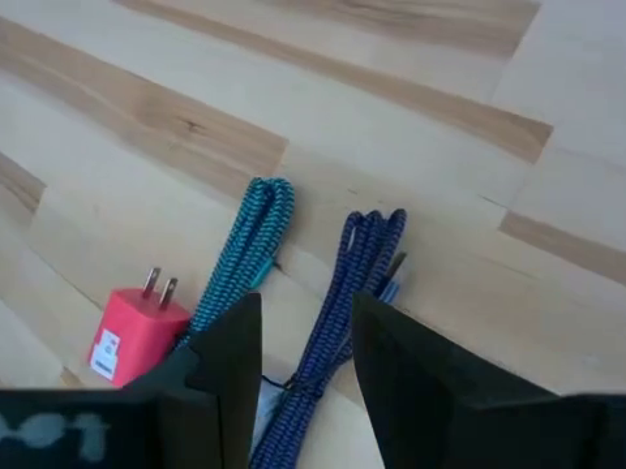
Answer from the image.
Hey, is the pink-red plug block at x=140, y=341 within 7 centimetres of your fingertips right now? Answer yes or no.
No.
